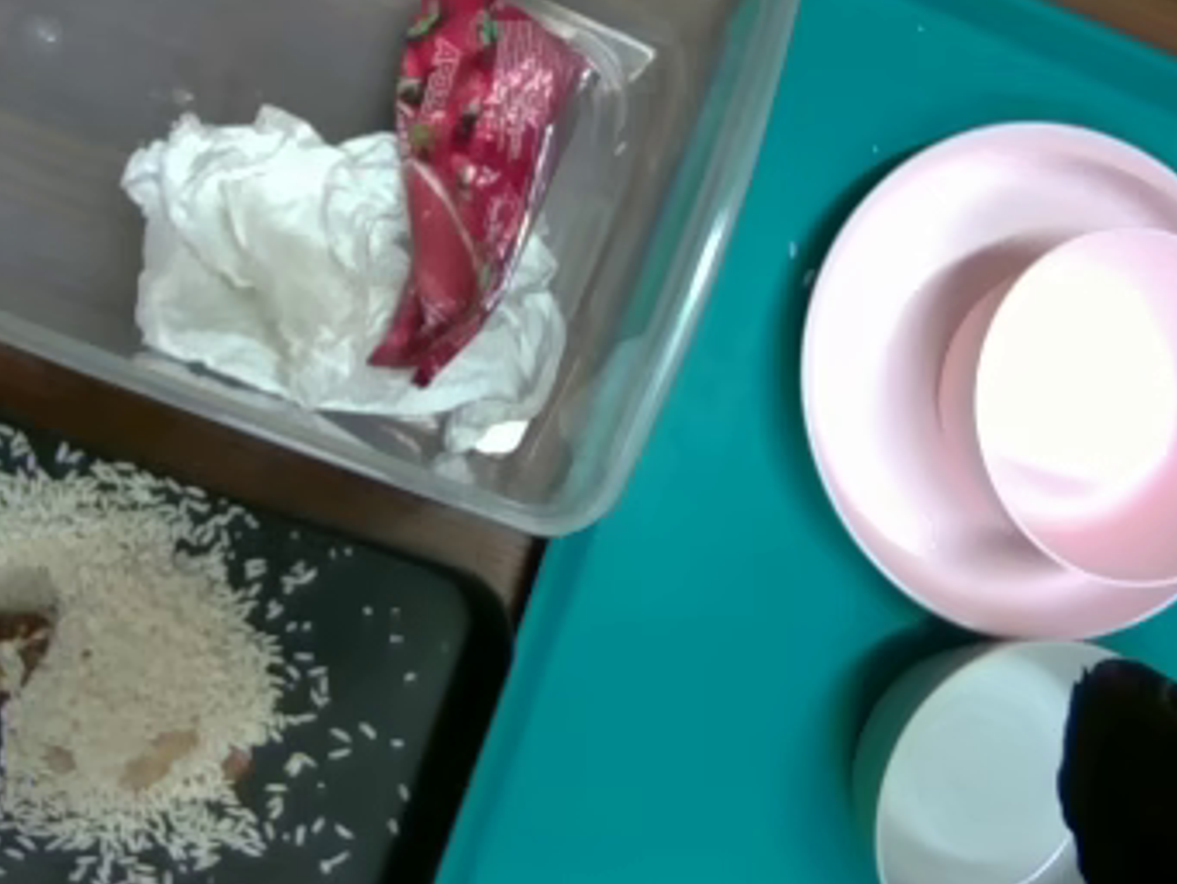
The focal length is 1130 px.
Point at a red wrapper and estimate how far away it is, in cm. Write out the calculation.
Location: (460, 170)
Edges: (390, 364), (513, 4)
Span in pixels = √((513 − 390)² + (364 − 4)²) = 380 px
Actual span ≈ 12.2 cm
Distance from the camera = focal length × actual span / span in pixels = 1130 × 12.2 / 380 = 36.3 cm
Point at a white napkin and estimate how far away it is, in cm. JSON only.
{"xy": [257, 257], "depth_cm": 33.9}
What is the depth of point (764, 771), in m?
0.40
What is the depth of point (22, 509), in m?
0.37
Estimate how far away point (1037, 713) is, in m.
0.40
